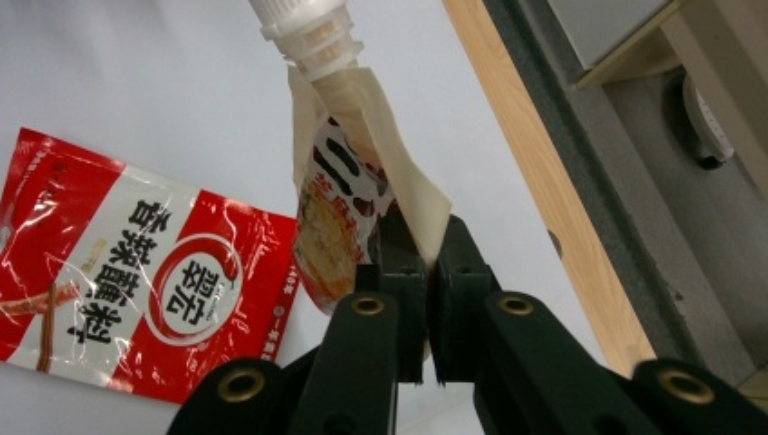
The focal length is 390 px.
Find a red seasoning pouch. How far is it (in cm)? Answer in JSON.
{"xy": [147, 270], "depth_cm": 29.4}
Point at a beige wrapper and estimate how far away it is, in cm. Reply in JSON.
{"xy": [345, 95], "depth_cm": 8.7}
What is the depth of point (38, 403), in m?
0.25
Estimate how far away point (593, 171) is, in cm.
134.6
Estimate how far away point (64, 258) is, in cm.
26.8
